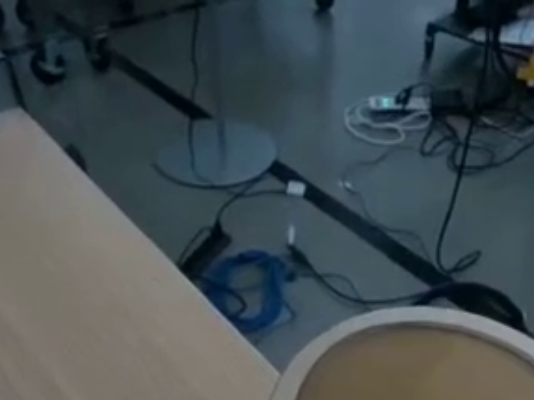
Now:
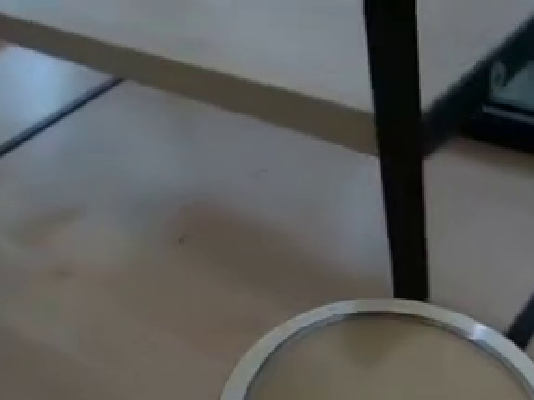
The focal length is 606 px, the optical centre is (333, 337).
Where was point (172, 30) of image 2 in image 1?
out of view
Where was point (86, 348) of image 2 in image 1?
out of view
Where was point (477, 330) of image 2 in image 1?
moved
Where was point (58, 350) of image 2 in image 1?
out of view
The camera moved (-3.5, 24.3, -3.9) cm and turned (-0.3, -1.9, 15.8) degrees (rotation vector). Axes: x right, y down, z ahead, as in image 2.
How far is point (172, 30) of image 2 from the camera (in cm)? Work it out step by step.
Same point in image 1: out of view, so can't triangulate
Depth by eye ≈ 19.0 cm
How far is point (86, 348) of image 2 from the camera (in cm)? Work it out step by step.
Same point in image 1: out of view, so can't triangulate
Depth by eye ≈ 30.9 cm
